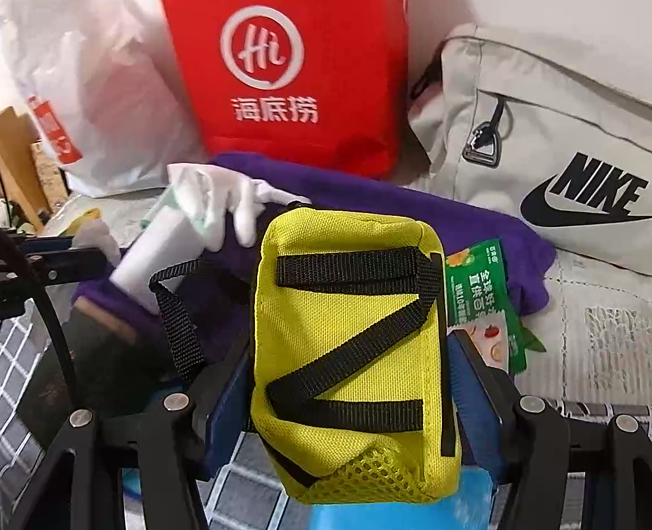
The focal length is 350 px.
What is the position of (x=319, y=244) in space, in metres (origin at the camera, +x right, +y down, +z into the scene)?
(-0.002, -0.007, 0.122)

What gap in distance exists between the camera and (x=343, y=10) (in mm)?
220

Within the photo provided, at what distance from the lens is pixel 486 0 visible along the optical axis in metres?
0.264

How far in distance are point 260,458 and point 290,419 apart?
0.131m

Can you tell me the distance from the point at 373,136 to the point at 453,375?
0.257m

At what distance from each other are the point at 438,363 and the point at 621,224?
261 mm

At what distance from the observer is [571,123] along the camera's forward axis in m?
0.212

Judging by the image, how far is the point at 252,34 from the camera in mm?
256

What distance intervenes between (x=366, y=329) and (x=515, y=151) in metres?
0.224

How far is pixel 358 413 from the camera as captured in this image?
0.104m

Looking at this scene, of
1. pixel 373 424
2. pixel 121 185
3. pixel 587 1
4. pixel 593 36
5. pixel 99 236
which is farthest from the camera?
pixel 121 185

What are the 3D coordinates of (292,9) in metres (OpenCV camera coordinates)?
(-0.033, -0.209, 0.229)

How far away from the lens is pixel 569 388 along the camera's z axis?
0.660ft

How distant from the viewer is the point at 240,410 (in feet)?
0.302

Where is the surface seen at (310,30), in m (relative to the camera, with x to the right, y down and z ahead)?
(-0.017, -0.193, 0.240)

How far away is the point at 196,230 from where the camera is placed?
0.304m

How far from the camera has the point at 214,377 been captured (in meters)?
0.090

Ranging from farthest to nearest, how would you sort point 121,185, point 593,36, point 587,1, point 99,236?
point 121,185
point 593,36
point 587,1
point 99,236

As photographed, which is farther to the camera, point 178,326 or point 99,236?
point 99,236

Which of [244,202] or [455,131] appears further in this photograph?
[244,202]

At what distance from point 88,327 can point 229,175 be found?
0.647ft

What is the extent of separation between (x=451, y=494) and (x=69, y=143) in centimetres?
46.3

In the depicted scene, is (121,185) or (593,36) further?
(121,185)
